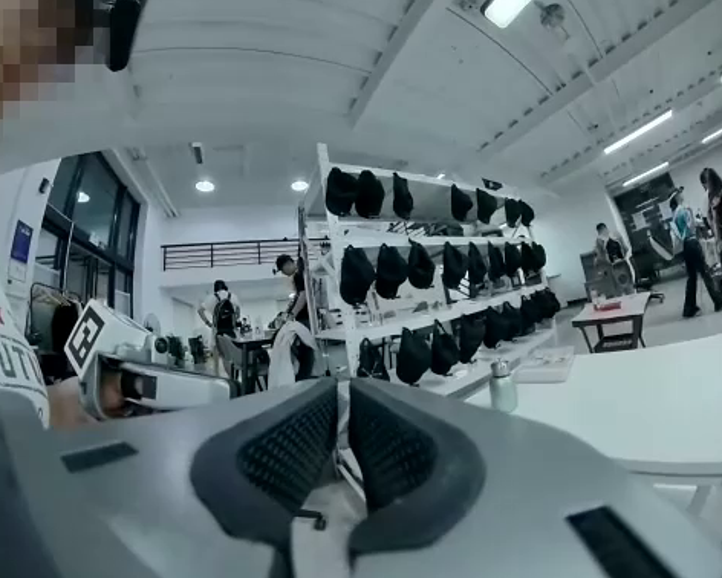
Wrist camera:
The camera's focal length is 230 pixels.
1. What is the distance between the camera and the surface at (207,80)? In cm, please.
It's roughly 108.4 centimeters from the lens.
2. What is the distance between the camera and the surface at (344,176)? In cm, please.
It's roughly 100.5 centimeters from the lens.
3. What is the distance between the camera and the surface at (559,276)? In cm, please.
It's roughly 416.7 centimeters from the lens.
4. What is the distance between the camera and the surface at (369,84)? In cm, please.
It's roughly 142.9 centimeters from the lens.
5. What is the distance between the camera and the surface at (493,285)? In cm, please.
It's roughly 193.7 centimeters from the lens.
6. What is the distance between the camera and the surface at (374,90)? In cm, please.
It's roughly 140.4 centimeters from the lens.
